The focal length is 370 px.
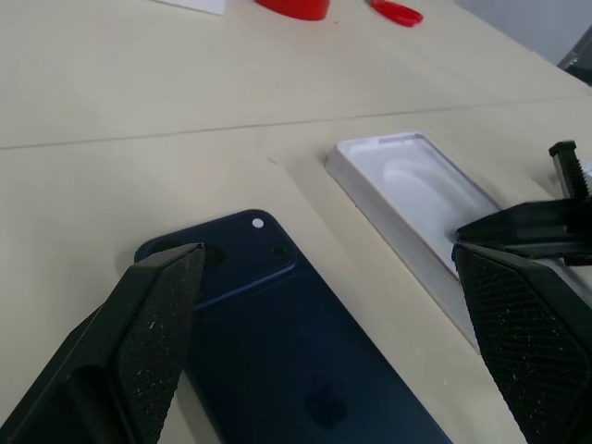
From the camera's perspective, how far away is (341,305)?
0.585 feet

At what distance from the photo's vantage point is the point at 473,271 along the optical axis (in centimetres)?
9.2

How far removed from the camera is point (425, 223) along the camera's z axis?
0.245 metres

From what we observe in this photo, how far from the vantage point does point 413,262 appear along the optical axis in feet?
0.718

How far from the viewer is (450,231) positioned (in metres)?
0.246

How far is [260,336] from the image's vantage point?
0.157 metres

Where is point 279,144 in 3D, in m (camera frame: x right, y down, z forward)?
(-0.012, -0.058, 0.269)

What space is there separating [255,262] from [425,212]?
0.134 meters

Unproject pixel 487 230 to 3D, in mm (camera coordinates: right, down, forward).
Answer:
(119, 4, 225)

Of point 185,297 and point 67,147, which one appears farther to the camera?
point 67,147

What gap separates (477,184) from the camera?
1.030 ft

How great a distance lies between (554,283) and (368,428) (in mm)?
105

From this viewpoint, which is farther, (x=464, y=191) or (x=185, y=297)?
(x=464, y=191)

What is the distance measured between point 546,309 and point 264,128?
0.785ft

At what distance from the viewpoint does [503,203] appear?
304 millimetres

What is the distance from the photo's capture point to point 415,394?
0.563 feet

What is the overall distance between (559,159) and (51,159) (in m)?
0.304

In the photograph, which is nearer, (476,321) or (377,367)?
(476,321)

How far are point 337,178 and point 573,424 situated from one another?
21.0 cm

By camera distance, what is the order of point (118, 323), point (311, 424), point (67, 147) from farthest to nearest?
point (67, 147), point (311, 424), point (118, 323)

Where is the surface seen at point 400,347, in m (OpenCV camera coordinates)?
(0.053, 0.063, 0.186)

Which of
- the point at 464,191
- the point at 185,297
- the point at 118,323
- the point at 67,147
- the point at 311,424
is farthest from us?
the point at 464,191
